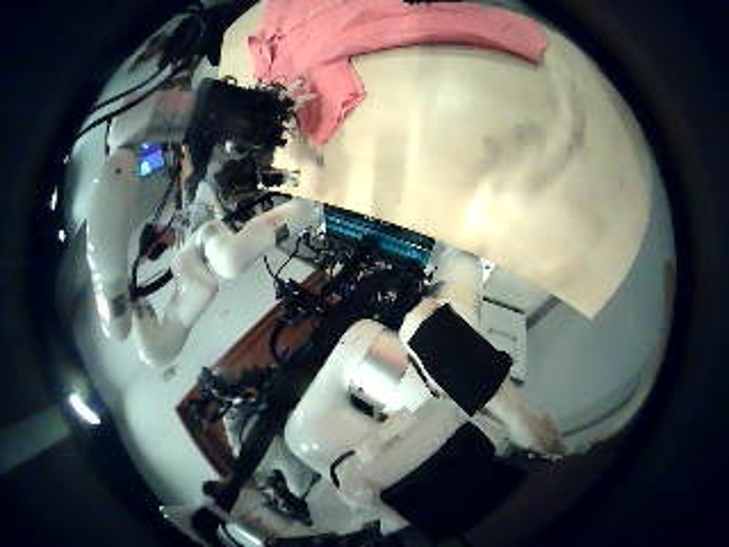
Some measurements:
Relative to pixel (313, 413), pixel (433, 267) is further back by 242 millimeters.
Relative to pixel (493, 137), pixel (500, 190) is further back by 38 millimeters.
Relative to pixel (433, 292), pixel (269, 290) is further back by 1465 millimeters.
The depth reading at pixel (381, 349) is 174 millimeters.
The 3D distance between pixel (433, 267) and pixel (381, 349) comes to 282 millimeters.
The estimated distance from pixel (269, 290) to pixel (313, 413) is 1816 millimeters.
